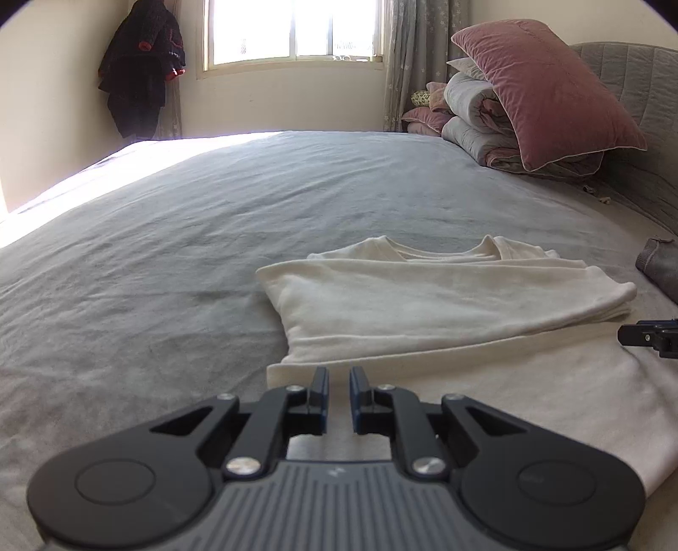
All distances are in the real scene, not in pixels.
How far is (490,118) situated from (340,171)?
21.66 inches

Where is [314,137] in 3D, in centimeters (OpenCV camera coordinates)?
(-8.1, -59.4, 106.6)

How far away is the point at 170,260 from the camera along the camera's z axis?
0.306m

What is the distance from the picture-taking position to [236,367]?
0.193 meters

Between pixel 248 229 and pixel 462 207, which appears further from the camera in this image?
pixel 462 207

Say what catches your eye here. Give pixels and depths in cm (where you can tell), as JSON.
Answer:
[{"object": "padded grey headboard", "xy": [631, 106]}, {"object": "pink pillow", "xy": [546, 85], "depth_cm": 54.4}, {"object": "grey folded cloth", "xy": [661, 266]}, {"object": "bright window", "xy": [293, 31]}, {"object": "cream shirt", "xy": [423, 305], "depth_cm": 23.0}, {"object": "rolled quilt", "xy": [479, 114], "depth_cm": 76.9}]

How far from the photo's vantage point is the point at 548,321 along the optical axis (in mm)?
210

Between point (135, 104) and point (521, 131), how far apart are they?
2.205 meters

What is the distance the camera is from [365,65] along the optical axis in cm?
188.9

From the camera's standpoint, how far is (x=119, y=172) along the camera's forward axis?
30.63 inches

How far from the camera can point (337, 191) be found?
0.497 metres

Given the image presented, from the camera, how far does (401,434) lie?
0.241 ft

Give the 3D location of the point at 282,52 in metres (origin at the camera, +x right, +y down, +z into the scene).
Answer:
(-0.417, -1.909, 1.884)

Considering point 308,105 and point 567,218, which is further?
point 308,105

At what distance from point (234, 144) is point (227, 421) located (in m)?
1.119

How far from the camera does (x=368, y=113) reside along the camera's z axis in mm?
2081

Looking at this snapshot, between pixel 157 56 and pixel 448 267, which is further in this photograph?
pixel 157 56
